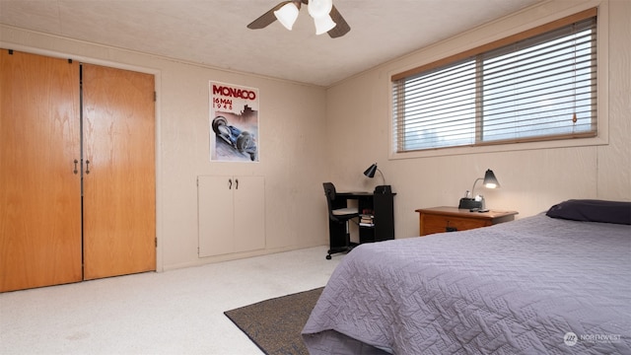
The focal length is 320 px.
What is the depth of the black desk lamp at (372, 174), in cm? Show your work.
Edge pixels: (371, 164), (385, 185)
Physical size: about 31.2 cm
Apparent size = sqrt((385 - 371)^2 + (185 - 164)^2) = 25 px
Depth = focal length * physical size / apparent size = 320 * 31.2 / 25 = 399.4 cm
